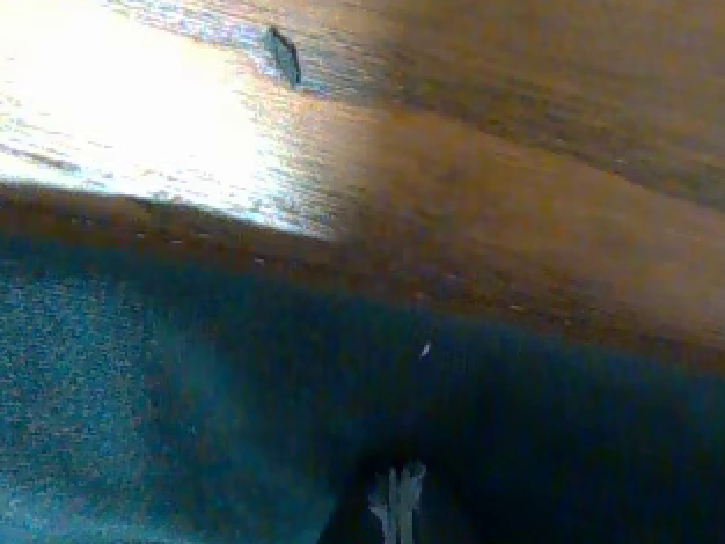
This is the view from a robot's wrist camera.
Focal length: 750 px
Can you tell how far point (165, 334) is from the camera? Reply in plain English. In this image, the depth of point (165, 334) is roughly 9.1 cm.
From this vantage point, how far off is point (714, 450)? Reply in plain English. Point (714, 450) lies at roughly 9.3 cm from the camera.
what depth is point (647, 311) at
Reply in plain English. In camera coordinates, point (647, 311) has a depth of 9.3 cm.
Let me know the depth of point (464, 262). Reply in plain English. The z-distance from the camera to point (464, 262) is 9.3 cm.
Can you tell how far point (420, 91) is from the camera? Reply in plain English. The camera sees point (420, 91) at a depth of 8.7 cm.
